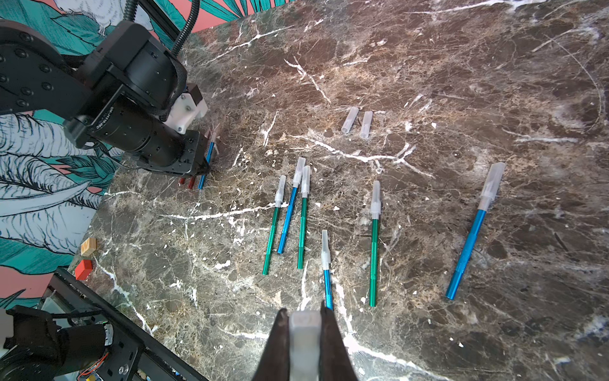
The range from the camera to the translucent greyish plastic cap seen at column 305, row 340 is 80 mm.
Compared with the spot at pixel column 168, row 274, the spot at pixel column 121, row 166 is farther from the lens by 178 mm.
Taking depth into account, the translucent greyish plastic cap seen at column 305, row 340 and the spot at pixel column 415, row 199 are 235 mm apart.
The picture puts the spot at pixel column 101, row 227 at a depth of 527 mm.
